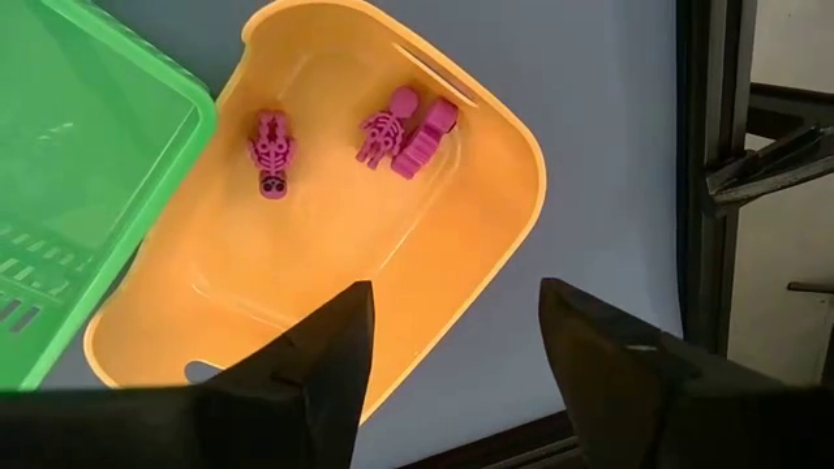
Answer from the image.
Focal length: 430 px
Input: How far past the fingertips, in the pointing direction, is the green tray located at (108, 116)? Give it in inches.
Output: 2.7in
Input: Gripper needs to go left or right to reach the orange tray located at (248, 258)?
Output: Left
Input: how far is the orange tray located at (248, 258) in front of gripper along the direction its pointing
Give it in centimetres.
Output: 8.1cm
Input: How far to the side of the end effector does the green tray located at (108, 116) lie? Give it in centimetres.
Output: 12.6cm to the left
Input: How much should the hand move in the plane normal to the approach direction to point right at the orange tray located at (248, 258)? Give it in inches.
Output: 3.4in to the left, then 0.9in down
